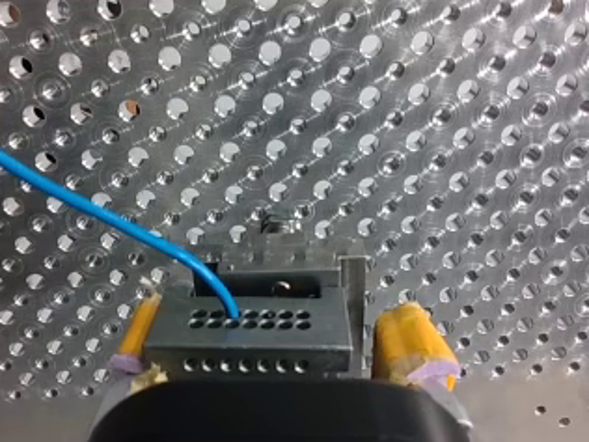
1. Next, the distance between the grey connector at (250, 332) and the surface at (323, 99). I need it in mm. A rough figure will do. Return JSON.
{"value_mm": 133}
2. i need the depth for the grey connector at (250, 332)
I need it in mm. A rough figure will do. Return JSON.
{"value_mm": 126}
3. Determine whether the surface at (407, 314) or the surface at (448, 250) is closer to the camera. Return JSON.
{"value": "surface at (407, 314)"}
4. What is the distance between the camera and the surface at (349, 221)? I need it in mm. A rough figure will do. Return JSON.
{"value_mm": 259}
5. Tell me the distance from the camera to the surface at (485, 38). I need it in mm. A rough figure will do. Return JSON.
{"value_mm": 226}
